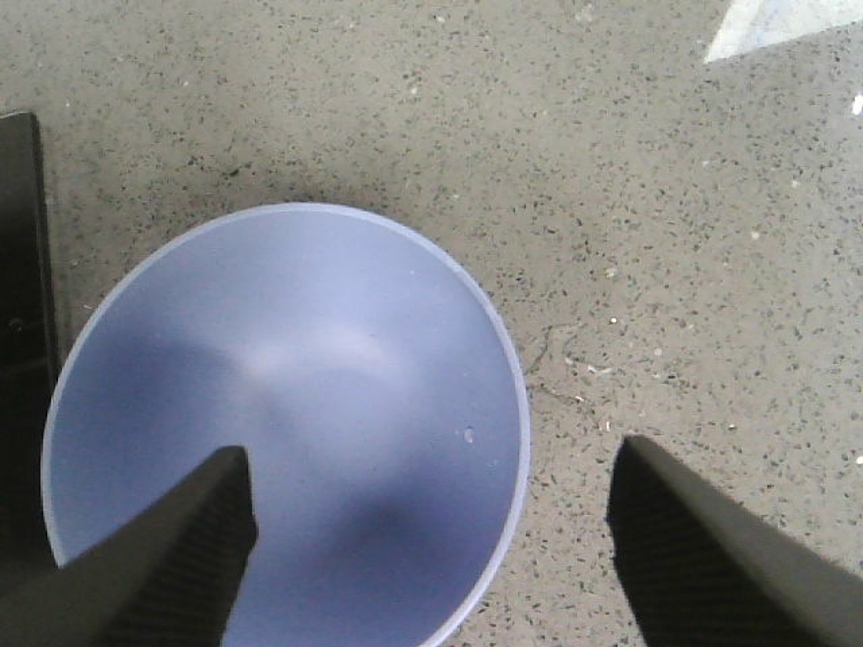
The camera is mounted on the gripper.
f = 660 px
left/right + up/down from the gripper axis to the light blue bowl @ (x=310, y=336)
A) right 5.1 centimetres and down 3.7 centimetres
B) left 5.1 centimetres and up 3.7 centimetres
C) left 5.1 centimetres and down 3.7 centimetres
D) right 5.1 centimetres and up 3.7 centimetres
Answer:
C
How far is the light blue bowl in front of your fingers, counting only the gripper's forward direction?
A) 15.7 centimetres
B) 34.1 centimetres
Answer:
A
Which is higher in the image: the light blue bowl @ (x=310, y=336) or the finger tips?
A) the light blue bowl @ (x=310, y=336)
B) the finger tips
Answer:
A
